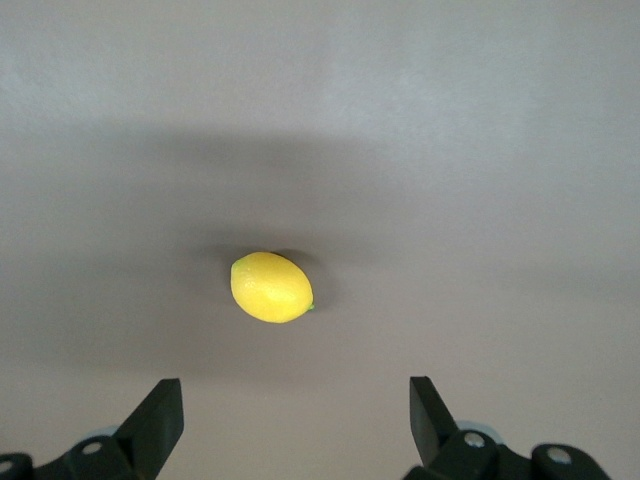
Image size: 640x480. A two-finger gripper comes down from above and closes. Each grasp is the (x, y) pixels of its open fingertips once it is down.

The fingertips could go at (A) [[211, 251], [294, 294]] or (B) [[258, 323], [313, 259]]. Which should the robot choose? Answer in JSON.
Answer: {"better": "B", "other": "finger_hits_object"}

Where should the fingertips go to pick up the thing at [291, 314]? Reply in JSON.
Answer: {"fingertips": [[230, 264], [316, 299]]}

